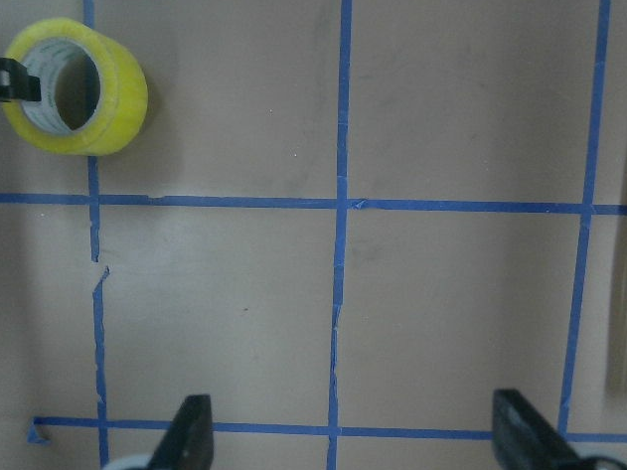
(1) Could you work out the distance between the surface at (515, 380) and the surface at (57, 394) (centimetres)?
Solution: Approximately 48.2 centimetres.
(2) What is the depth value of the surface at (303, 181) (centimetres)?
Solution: Maybe 44.9 centimetres.
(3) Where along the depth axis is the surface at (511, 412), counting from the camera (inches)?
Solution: About 5.2 inches.
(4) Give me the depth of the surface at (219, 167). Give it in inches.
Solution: Somewhere near 17.7 inches.
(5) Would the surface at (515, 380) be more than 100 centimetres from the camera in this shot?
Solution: No
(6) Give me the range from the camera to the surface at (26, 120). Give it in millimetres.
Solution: Maybe 402 millimetres.
